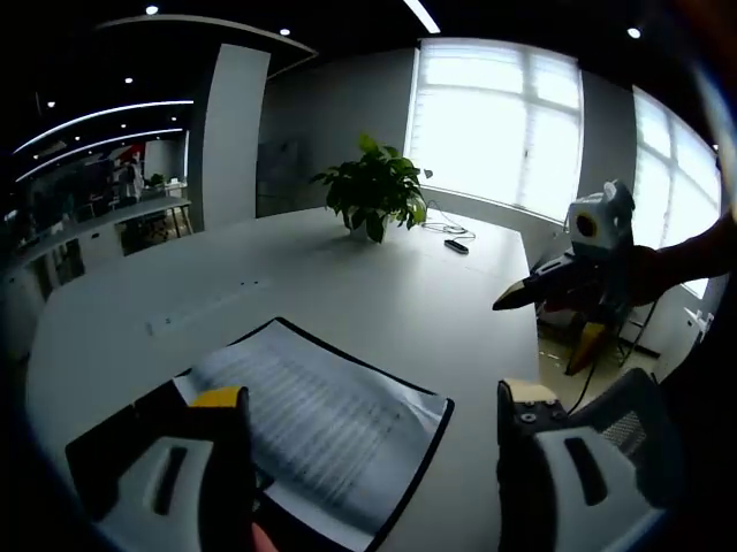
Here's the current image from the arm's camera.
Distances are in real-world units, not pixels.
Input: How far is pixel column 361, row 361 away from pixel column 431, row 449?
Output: 16.0 cm
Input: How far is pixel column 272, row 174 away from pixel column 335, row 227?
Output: 263.1 cm
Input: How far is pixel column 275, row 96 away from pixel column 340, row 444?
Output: 406.5 cm
